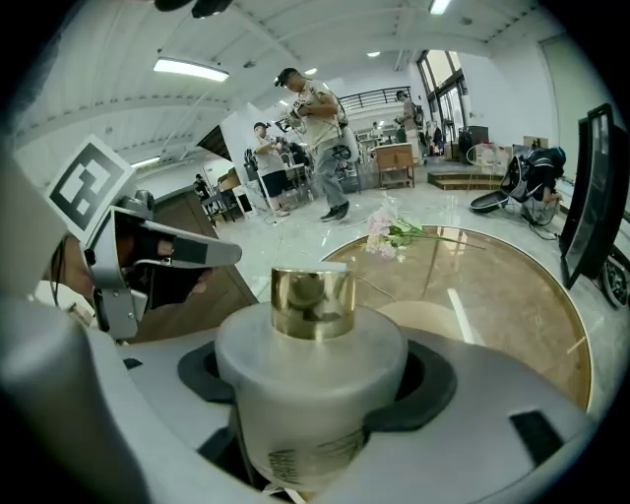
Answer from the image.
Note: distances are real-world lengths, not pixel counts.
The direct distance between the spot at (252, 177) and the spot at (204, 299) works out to 3.66 meters.
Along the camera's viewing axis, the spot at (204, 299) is 0.47 meters out.
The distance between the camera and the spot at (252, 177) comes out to 3.34 meters.
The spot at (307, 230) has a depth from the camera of 1.69 meters.
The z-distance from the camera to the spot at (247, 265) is 1.40 meters.
